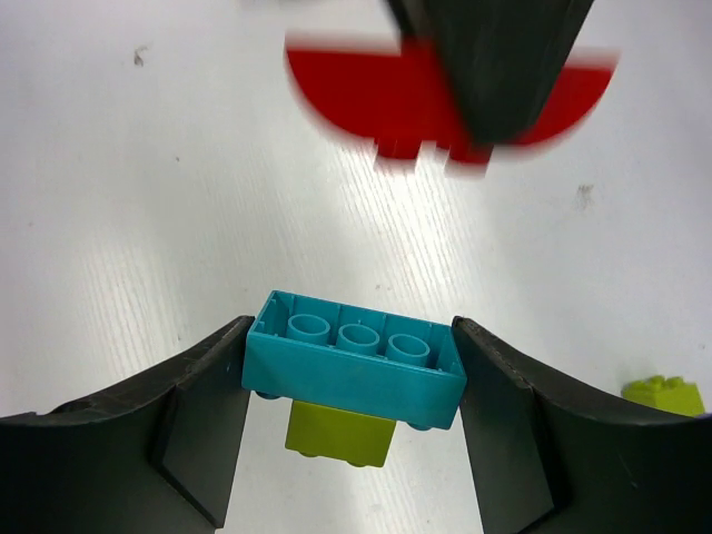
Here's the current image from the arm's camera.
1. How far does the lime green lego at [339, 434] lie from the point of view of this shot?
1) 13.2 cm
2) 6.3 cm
1) 13.2 cm
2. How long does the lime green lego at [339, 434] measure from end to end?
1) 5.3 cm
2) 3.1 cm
2) 3.1 cm
